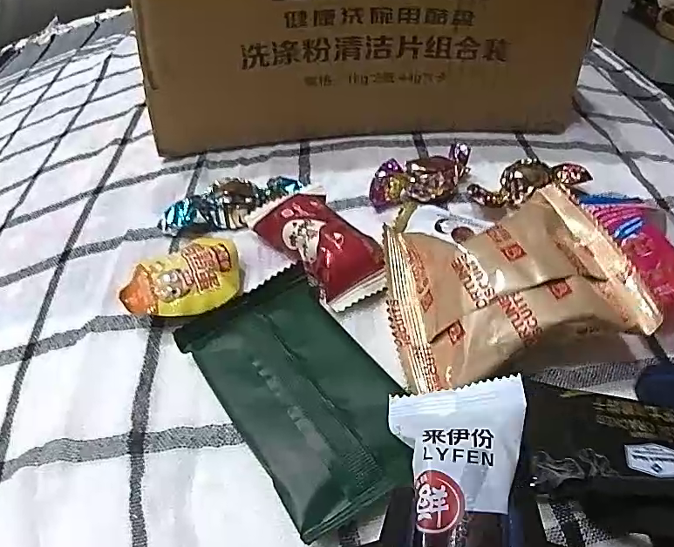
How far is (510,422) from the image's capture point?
11.5 cm

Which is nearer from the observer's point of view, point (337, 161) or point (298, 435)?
point (298, 435)

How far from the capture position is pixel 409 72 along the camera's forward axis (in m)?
0.27

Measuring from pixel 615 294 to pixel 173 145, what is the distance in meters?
0.23

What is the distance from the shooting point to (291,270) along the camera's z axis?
0.20 meters

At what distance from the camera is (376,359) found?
176mm

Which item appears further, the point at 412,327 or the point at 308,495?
the point at 412,327

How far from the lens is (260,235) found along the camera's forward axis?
0.22m

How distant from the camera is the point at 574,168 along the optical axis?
0.785 feet

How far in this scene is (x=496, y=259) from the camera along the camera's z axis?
0.15m

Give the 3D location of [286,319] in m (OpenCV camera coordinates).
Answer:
(-0.017, 0.015, 0.180)

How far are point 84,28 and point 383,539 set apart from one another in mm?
719

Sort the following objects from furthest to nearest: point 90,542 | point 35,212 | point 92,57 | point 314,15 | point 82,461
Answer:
point 92,57 → point 35,212 → point 314,15 → point 82,461 → point 90,542

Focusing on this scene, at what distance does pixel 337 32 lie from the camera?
24.6 cm

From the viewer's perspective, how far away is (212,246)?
0.669ft

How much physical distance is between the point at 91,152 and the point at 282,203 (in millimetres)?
169

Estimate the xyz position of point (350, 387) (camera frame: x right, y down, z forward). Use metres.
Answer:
(0.004, 0.034, 0.159)

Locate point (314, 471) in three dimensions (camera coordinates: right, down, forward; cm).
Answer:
(-0.7, 5.3, 14.0)

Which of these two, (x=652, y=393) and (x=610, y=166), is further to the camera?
(x=610, y=166)

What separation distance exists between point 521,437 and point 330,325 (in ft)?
0.26

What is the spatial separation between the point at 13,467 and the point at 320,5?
0.23 m

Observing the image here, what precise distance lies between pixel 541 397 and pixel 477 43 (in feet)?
0.64

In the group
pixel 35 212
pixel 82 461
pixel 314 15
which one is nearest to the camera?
pixel 82 461
